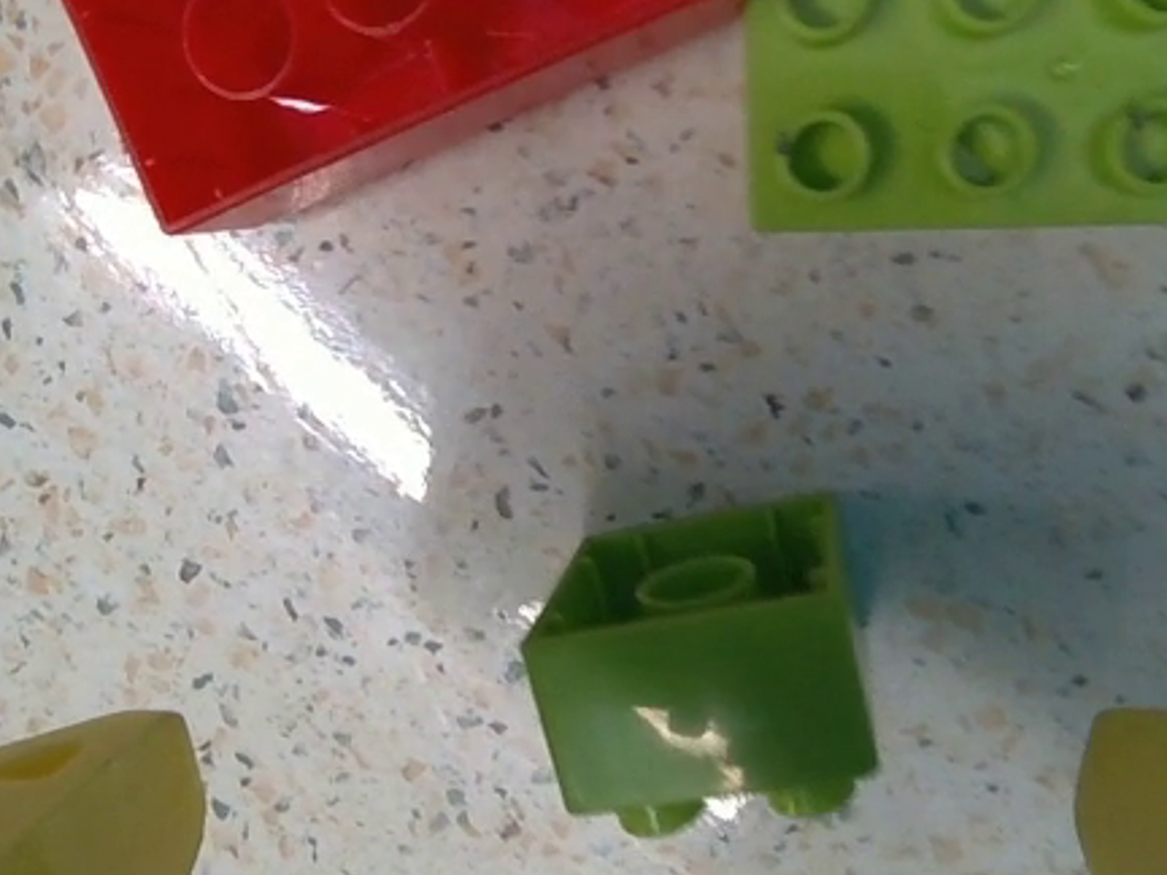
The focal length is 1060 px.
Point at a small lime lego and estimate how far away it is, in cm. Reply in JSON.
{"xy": [703, 657], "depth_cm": 9.9}
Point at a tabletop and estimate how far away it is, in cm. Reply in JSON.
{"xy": [22, 525], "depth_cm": 14.5}
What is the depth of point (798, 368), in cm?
12.5
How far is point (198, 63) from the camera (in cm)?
10.6
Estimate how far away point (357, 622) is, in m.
0.140
